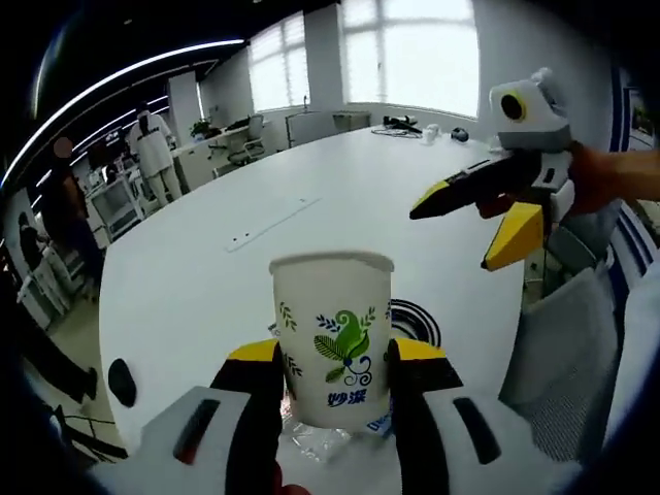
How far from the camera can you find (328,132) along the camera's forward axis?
171.2 cm

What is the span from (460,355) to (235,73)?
5.62 m

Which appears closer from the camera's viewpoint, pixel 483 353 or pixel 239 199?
pixel 483 353

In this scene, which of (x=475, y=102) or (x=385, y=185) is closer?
(x=385, y=185)

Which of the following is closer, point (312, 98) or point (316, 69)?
point (316, 69)

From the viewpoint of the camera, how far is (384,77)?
198.2cm

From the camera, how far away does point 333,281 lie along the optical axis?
3.43 inches

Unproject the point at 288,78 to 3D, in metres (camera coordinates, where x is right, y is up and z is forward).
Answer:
(-0.805, 2.788, 2.766)

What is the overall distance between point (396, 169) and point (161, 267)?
84.0cm

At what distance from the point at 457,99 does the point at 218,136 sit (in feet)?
10.35

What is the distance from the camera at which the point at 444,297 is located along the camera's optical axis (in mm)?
327

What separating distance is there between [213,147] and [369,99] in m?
2.36

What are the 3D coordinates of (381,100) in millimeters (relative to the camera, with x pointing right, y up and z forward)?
(544, 1785, 2191)

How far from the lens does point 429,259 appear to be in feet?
1.31

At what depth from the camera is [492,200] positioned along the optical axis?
0.557 feet

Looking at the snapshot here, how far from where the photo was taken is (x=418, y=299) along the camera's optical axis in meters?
0.33

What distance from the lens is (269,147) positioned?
9.629 feet

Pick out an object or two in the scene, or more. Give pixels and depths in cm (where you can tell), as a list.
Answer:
- flat white strip (273, 225): 52.4 cm
- black mouse (122, 382)
- clear plastic packet (309, 441)
- white paper cup (332, 338): 8.2 cm
- black cable coil (418, 318)
- white table (206, 268): 41.7 cm
